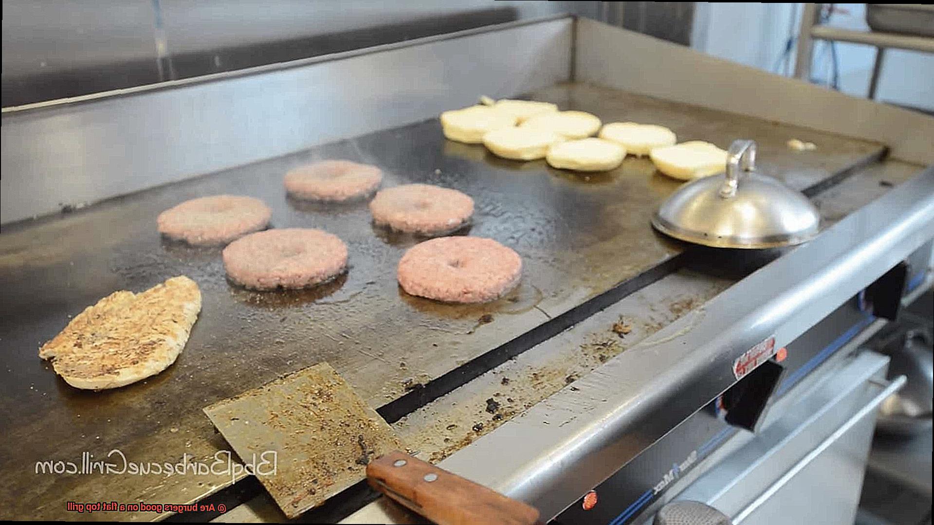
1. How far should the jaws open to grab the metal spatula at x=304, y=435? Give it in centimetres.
Looks like 10.9 cm.
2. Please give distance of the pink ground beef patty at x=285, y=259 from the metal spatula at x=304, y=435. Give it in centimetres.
~30.2 cm
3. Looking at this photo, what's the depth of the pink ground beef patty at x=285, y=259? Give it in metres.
It's roughly 1.088 m from the lens.
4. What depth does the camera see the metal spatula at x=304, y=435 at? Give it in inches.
Roughly 32.2 in.
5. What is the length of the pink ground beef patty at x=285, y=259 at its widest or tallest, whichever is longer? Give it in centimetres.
around 11.4 cm
